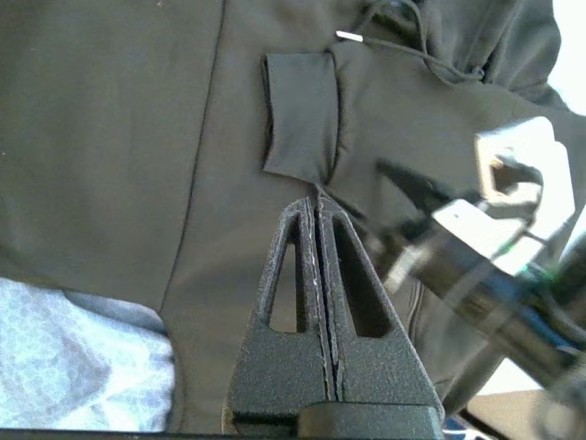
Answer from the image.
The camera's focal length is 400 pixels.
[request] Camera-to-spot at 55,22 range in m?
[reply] Approx. 0.21 meters.
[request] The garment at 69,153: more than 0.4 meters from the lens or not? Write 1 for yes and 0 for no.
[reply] 0
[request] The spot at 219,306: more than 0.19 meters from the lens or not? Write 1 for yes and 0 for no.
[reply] 1
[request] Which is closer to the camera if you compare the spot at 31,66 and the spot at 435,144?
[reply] The spot at 31,66.
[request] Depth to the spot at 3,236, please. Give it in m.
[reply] Approx. 0.22 meters.
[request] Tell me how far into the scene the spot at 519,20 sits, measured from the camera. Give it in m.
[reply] Approx. 0.41 meters.
